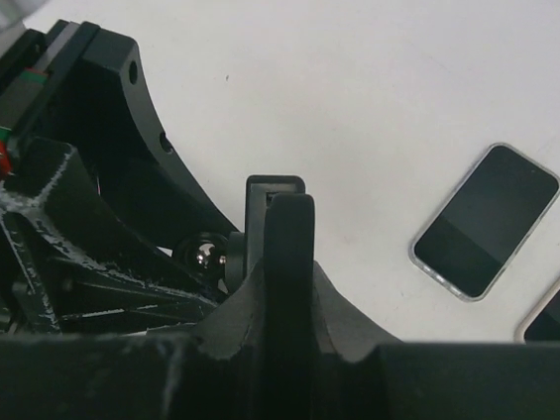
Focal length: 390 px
Where along the depth axis is the spot at column 36, row 20, counting from the camera (inches)?
19.3
What distance separates the spot at column 5, row 316 from the spot at column 408, row 86 (inches)?
15.7
Compute the depth of the spot at column 167, row 275 in camera coordinates. Answer in inches.
6.1
How far back from the lens is the phone located at column 487, row 222 (inches)?
13.4
Need the farther of the spot at column 454, row 215 and the spot at column 302, row 33 from the camera.
spot at column 302, row 33
Depth to the spot at column 333, row 202, please. Answer in inches.
14.5
